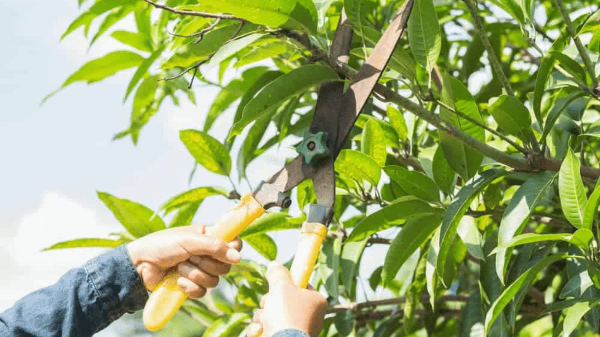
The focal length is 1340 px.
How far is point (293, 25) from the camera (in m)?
1.387
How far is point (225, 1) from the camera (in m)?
1.317
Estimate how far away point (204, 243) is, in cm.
141.9
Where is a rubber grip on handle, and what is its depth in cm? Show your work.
Location: (168, 284)
Opposite edges: (144, 325), (255, 199)
Apparent size = √((255 - 144)² + (325 - 199)²) = 168 px
True size ≈ 17.8 cm
Distance = focal length · true size / apparent size = 1340 · 17.8 / 168 = 142.0 cm
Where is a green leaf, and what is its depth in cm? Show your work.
Location: (458, 214)
Opposite edges: (435, 267), (492, 168)
Apparent size = √((492 - 435)² + (267 - 168)²) = 114 px
True size ≈ 12.5 cm
Distance = focal length · true size / apparent size = 1340 · 12.5 / 114 = 146.9 cm
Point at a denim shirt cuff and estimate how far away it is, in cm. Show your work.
Location: (116, 282)
Opposite edges: (103, 253), (130, 312)
Apparent size = √((130 - 103)² + (312 - 253)²) = 65 px
True size ≈ 7.4 cm
Distance = focal length · true size / apparent size = 1340 · 7.4 / 65 = 152.6 cm
